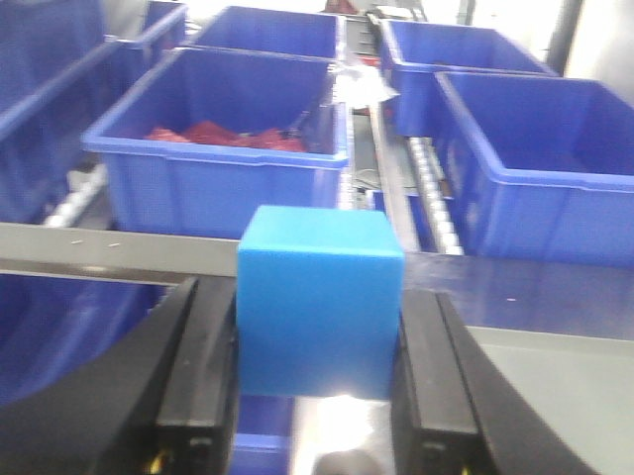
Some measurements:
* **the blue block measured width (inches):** 1.3
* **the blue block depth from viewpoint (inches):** 4.0
